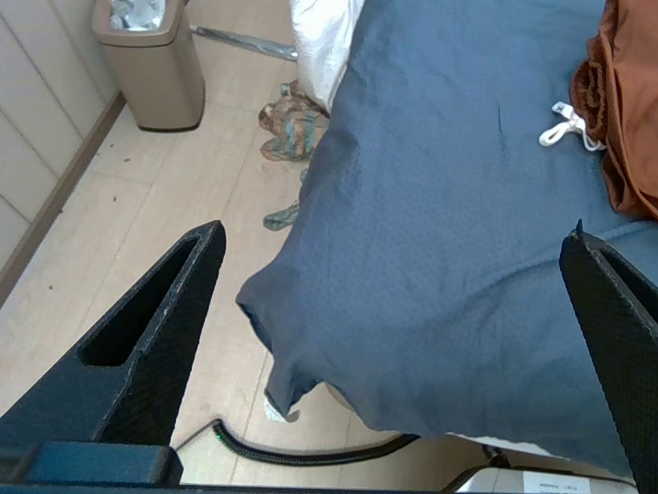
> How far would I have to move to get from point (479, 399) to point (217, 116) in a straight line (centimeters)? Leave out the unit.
93.8
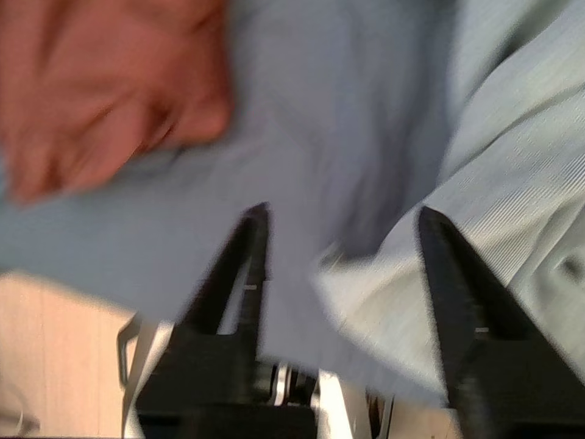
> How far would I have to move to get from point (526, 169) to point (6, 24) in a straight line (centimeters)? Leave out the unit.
35.2
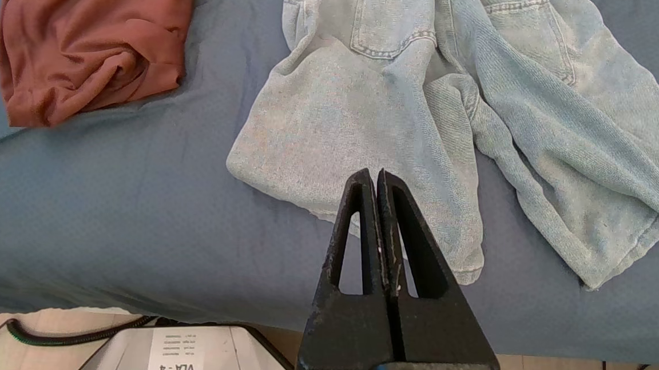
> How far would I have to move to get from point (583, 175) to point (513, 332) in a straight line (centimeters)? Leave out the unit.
16.8
